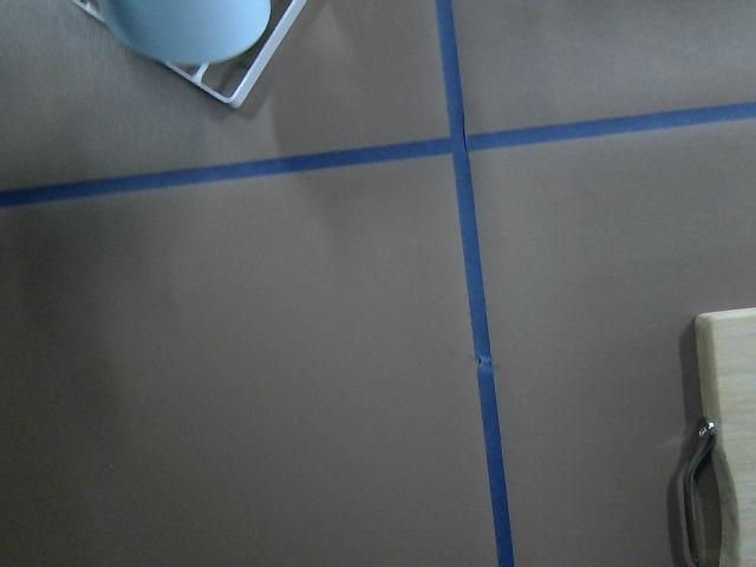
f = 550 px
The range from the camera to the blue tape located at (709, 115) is 33 cm.
